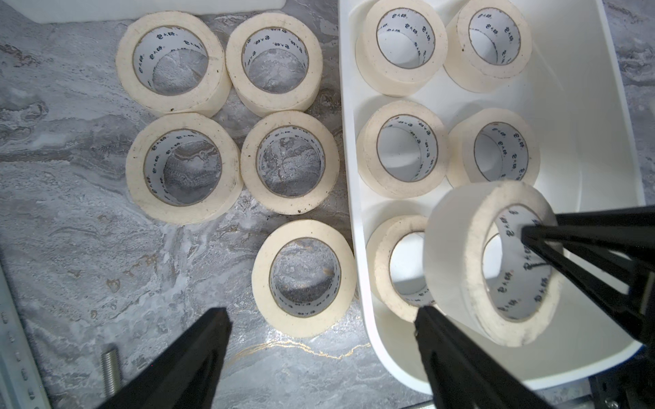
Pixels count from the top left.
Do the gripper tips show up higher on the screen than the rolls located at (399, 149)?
no

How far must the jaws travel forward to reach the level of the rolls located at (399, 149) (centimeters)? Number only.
24.6

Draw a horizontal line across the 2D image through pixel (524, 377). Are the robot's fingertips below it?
no

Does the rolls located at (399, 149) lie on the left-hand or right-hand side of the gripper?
right

